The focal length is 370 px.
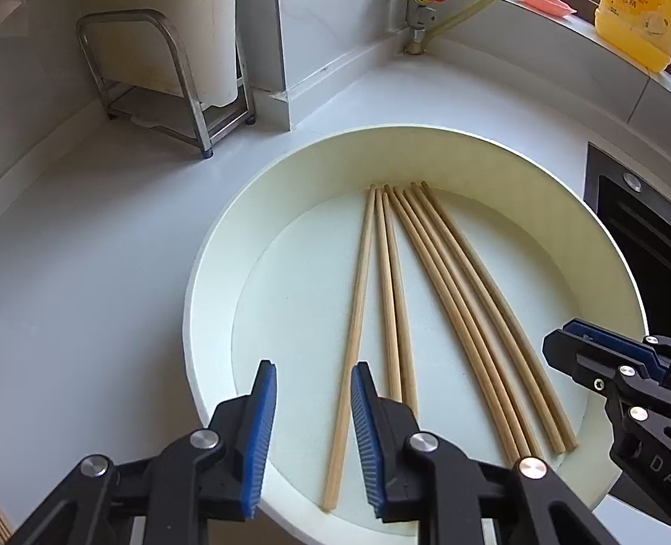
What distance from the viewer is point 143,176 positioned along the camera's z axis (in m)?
0.35

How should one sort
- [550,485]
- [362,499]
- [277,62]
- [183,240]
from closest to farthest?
[550,485] < [362,499] < [183,240] < [277,62]

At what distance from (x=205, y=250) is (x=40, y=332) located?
0.21 meters

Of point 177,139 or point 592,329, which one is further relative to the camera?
point 177,139

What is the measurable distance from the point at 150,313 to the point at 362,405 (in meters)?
0.23

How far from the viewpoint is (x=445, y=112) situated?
41.9 centimetres

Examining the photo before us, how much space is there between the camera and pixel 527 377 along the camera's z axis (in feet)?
0.69

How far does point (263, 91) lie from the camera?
36.5 centimetres

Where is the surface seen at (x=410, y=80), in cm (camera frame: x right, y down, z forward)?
(10.9, -27.2, 46.1)

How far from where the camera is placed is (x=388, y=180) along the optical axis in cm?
29.6

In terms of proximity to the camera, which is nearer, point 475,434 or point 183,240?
point 475,434

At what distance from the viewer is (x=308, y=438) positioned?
0.20 metres

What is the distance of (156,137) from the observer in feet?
1.26

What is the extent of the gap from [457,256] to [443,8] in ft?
1.44

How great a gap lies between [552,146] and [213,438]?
501 millimetres

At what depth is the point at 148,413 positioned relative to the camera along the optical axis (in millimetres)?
221

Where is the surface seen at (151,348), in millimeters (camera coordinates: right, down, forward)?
(-139, 57, 247)

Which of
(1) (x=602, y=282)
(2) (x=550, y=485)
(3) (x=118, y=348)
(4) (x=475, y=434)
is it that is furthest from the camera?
(3) (x=118, y=348)

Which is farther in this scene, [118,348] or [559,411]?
[118,348]

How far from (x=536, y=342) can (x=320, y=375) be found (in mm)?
155

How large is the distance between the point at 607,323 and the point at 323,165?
0.25 m

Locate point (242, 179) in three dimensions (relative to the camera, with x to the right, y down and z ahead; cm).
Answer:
(-9.1, -9.2, 34.2)

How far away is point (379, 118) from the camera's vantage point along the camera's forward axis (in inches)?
15.87
